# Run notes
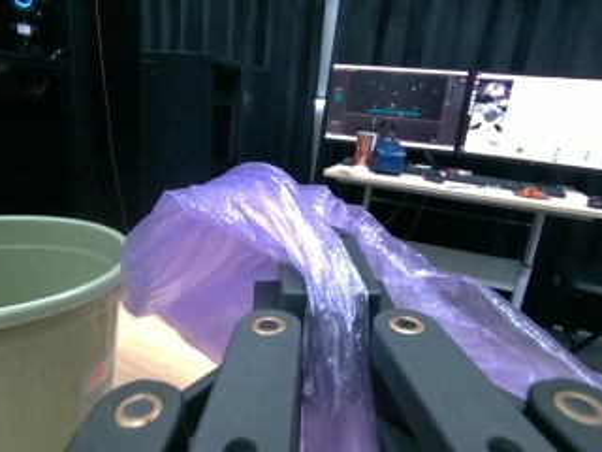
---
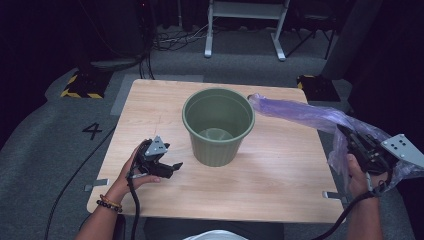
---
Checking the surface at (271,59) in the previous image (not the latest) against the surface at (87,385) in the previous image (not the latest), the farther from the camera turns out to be the surface at (271,59) in the previous image (not the latest).
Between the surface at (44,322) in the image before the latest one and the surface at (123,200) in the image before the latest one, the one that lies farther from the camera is the surface at (123,200) in the image before the latest one.
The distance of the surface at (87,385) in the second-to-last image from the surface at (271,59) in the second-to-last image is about 219 cm.
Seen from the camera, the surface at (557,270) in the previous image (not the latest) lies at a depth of 173 cm.
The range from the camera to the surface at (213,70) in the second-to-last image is 162 cm.
